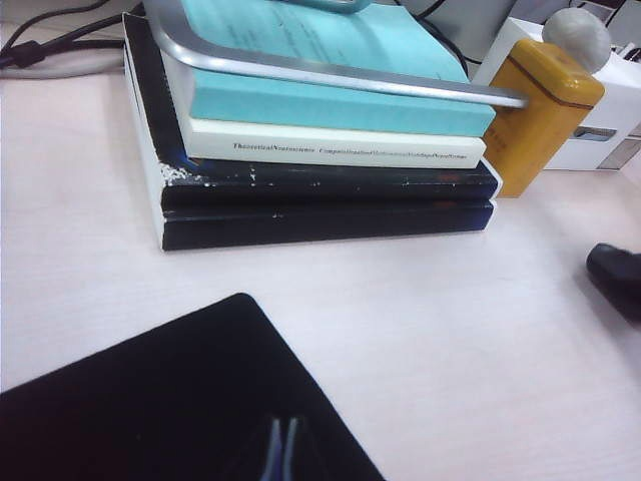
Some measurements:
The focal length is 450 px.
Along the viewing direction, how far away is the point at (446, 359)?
31.3 cm.
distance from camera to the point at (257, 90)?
28.4 cm or so.
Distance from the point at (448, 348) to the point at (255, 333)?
approx 13.8 cm
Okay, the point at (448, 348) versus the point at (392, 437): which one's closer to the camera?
the point at (392, 437)
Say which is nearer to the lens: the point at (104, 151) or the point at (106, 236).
The closer one is the point at (106, 236).
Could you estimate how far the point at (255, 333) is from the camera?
Approximately 27.5 cm.
